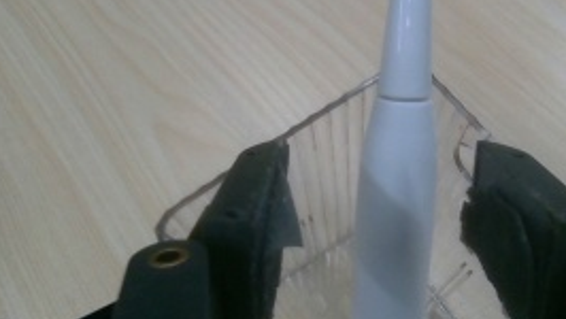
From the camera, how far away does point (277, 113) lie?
26.9 cm

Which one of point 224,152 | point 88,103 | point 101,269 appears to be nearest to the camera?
point 101,269

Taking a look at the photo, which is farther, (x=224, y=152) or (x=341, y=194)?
(x=224, y=152)

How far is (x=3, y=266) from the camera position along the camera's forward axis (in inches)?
9.64

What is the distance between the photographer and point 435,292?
0.214 metres

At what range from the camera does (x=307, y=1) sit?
306 mm

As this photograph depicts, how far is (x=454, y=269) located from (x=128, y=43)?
236 mm

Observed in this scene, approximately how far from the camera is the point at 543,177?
0.265 feet

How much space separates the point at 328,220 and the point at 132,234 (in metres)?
0.106

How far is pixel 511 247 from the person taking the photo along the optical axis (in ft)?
0.260

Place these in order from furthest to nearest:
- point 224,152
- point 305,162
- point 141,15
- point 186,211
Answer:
point 141,15 > point 224,152 > point 305,162 > point 186,211

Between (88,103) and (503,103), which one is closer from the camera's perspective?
(503,103)

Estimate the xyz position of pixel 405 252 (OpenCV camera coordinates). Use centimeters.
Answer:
(3.1, 2.4, 11.6)

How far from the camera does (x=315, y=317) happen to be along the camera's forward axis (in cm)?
21.7

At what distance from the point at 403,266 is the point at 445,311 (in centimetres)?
11.1

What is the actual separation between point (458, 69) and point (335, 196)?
0.141m

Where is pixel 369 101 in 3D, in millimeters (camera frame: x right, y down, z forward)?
(27, -18, 139)

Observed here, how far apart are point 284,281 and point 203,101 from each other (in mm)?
117

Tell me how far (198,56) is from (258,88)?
46 millimetres

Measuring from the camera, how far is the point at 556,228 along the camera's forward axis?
2.68 inches

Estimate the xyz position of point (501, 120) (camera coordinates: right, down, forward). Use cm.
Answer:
(12.5, -2.2, 25.2)

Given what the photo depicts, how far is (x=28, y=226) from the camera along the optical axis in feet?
0.830

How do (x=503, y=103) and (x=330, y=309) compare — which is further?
(x=503, y=103)
